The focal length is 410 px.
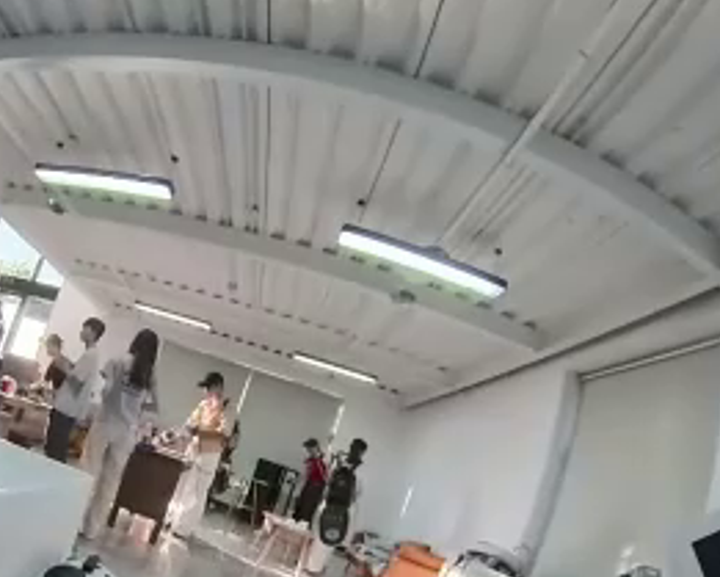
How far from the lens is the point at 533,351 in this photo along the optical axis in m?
4.230

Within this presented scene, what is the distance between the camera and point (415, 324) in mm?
4901

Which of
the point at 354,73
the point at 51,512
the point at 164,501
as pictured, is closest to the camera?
the point at 51,512

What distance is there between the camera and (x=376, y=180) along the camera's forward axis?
3.064 metres

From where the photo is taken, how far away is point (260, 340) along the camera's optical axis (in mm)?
5294

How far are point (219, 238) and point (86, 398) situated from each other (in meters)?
1.916

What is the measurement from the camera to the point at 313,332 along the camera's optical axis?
5.535 metres

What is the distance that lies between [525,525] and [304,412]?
2870 millimetres

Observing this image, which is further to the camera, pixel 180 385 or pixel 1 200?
pixel 180 385

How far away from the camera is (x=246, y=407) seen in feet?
16.413

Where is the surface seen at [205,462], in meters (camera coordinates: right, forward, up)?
(-1.297, 3.304, -1.503)

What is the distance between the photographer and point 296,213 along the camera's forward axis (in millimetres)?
3581

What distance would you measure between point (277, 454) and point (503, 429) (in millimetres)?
2612

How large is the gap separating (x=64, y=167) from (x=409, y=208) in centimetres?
255.8

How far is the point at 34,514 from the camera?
3.361 ft

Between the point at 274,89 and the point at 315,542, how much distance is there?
3.833 meters

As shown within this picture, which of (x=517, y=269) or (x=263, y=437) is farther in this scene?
(x=263, y=437)

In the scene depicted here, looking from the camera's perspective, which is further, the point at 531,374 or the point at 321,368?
the point at 321,368

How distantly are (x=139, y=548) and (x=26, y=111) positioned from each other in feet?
11.772

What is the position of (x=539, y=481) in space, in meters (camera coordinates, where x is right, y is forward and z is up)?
(1.633, 3.520, -1.495)

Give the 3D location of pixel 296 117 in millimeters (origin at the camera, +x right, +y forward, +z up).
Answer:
(-324, 2652, 1040)

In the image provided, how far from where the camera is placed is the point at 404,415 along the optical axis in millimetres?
5753

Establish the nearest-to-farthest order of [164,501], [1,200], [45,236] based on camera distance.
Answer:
[164,501] < [1,200] < [45,236]
